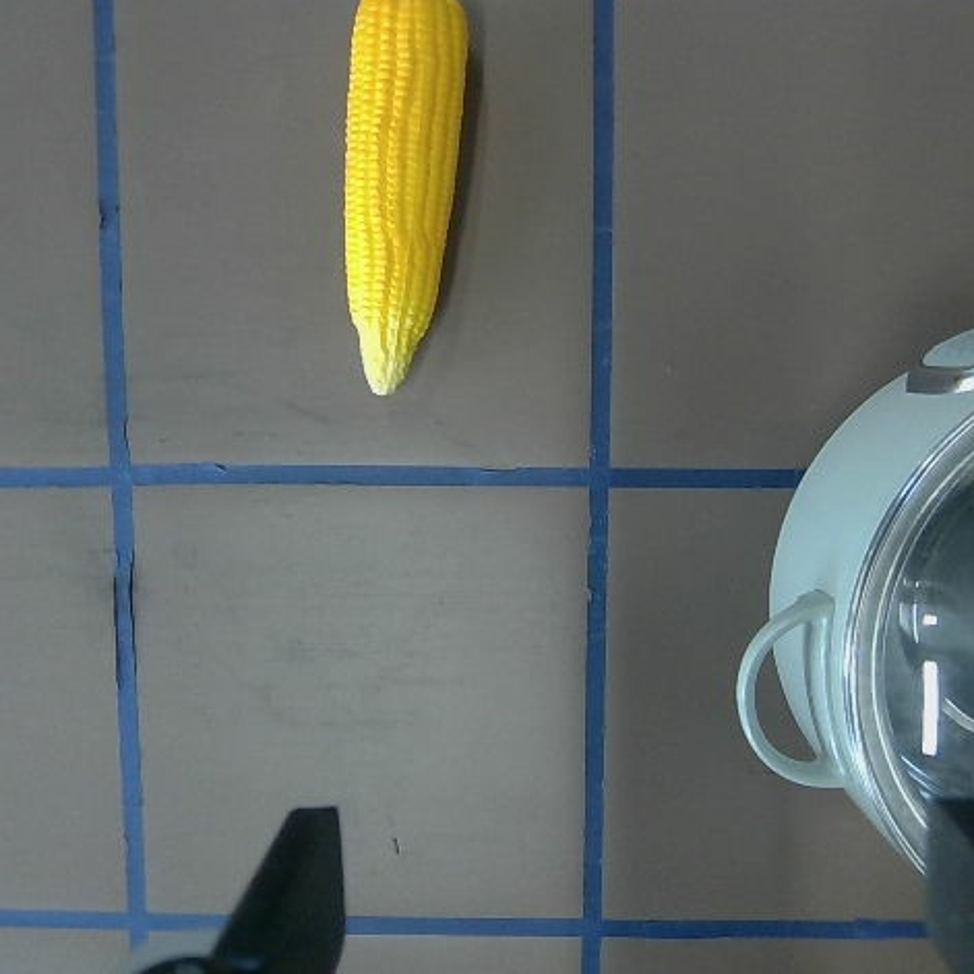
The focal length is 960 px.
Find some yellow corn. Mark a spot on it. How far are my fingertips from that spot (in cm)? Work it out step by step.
Where the fingertips would meet: at (625, 824), depth ≈ 16.0 cm
Yellow corn: at (410, 27), depth ≈ 41.5 cm
Forward = object depth - fingertip depth = 41.5 - 16.0 = 25.5 cm
Right of the fingertips ≈ -7.5 cm
Down from the fingertips ≈ -25.3 cm
Straight-line distance = √(forward² + right² + down²) = √(25.5² + (-7.5)² + (-25.3)²) = 36.7 cm
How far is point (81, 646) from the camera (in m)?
0.487
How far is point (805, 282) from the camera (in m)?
0.466
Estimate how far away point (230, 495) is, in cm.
47.9
